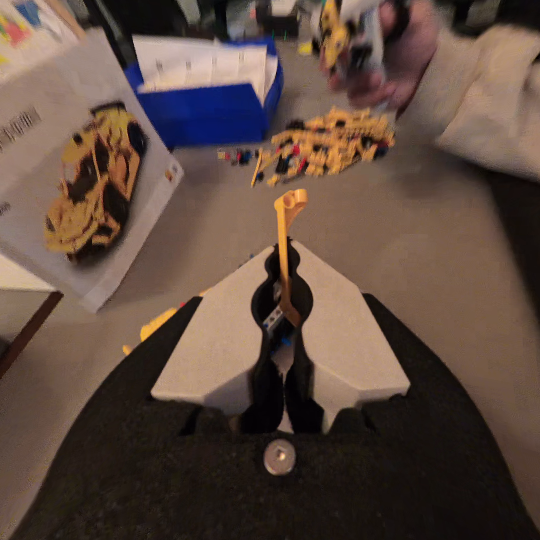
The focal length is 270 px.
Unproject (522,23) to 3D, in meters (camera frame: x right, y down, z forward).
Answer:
(0.736, -0.716, 0.734)

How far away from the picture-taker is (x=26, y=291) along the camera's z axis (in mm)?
366

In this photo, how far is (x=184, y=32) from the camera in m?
0.65

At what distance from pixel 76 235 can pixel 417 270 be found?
14.19 inches

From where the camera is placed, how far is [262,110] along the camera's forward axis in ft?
1.45

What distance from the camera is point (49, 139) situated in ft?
0.90

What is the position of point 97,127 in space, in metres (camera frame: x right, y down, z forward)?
(-0.198, -0.166, 0.326)

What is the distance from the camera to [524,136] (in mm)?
278

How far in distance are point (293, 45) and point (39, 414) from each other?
979 millimetres

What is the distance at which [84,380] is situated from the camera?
10.89 inches

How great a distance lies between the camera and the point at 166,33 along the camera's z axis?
1.21 metres

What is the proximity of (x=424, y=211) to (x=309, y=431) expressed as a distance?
0.918ft

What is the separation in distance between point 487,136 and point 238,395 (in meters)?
0.38

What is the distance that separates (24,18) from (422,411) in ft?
1.64

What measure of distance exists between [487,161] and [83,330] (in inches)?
19.91

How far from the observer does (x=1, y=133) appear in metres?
0.24

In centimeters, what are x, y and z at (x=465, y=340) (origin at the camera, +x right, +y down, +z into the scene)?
(17.4, 6.2, 22.7)

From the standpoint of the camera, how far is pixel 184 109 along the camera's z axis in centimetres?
46.3
